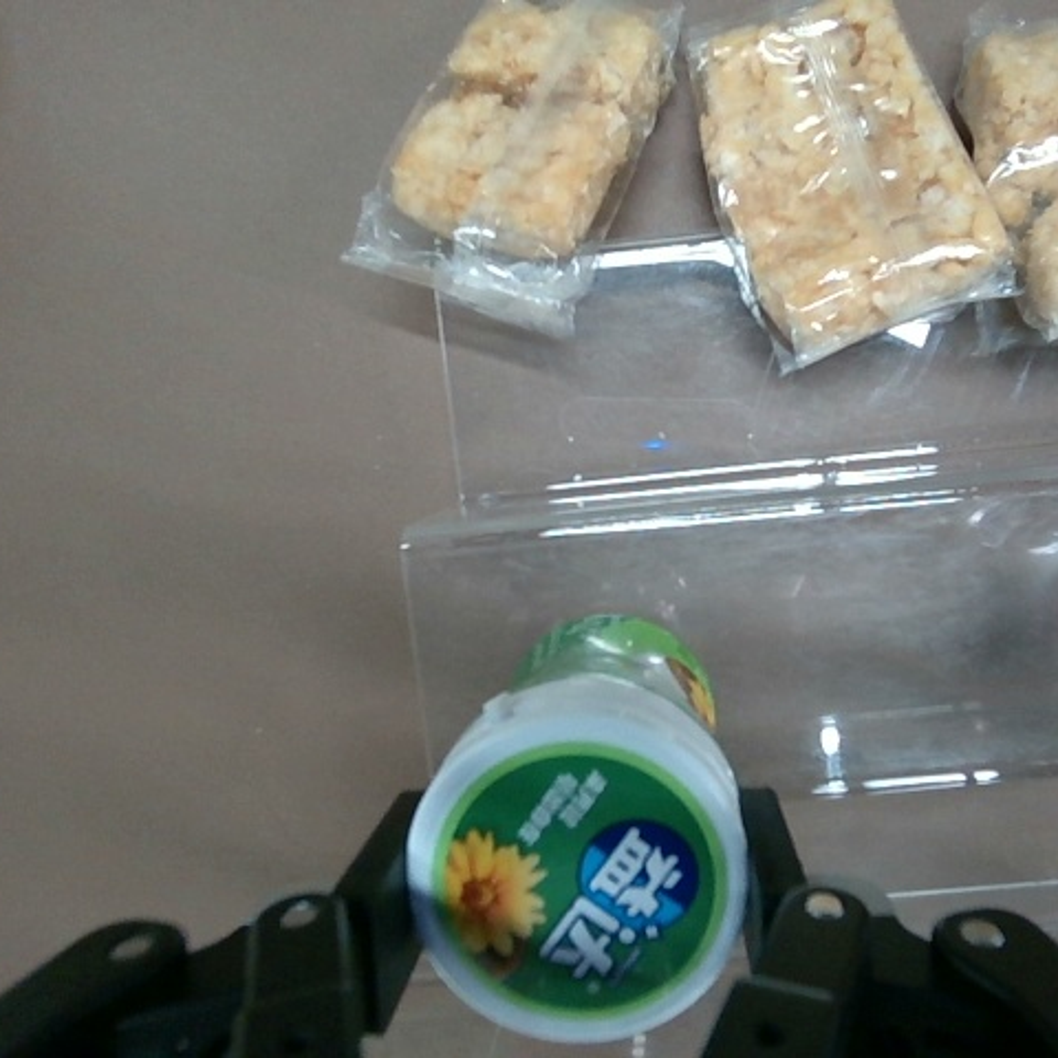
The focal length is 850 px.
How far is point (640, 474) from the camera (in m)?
0.294
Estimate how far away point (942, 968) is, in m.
0.099
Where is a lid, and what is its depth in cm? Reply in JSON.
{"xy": [576, 843], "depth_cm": 12.6}
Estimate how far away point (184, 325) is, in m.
0.296
